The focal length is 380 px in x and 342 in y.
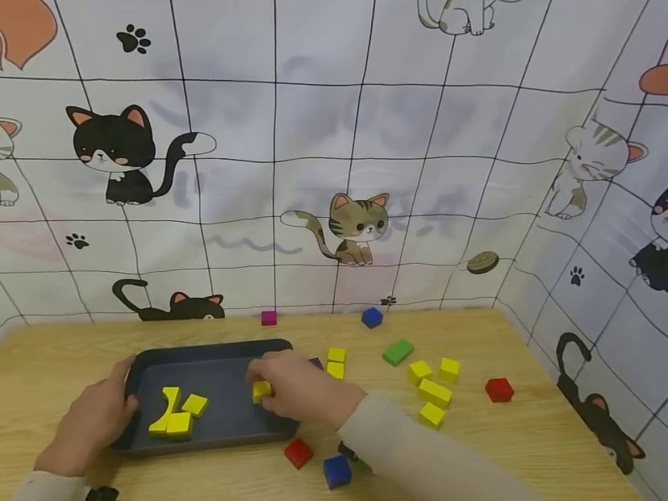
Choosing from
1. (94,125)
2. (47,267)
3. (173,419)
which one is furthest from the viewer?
(47,267)

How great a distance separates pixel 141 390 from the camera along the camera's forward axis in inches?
24.11

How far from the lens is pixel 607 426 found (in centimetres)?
58.9

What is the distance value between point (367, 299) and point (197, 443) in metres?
0.408

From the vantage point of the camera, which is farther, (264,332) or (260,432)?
(264,332)

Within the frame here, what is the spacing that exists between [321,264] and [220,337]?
0.251 metres

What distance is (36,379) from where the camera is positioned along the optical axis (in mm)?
616

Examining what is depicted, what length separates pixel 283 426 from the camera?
584 mm

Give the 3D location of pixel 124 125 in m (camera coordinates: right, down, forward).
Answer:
(-0.280, -0.185, 0.493)

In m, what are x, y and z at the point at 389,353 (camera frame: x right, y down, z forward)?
(0.103, 0.210, 0.722)

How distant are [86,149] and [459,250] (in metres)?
0.643

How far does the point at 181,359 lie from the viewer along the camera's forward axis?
687 millimetres

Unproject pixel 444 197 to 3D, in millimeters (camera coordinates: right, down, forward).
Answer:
(189, -101, 664)

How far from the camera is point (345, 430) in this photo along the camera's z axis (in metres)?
0.447

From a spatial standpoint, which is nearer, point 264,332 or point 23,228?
point 23,228

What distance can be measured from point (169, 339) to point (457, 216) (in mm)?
590

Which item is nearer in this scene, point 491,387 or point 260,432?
point 260,432

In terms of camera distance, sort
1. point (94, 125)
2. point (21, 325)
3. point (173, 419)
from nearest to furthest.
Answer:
1. point (94, 125)
2. point (173, 419)
3. point (21, 325)

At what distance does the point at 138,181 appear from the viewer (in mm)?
551

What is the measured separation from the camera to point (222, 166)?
56.3 cm

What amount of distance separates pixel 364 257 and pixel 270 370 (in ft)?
0.978

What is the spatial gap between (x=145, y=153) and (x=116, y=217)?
0.445 feet

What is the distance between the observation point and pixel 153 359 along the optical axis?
68.8cm
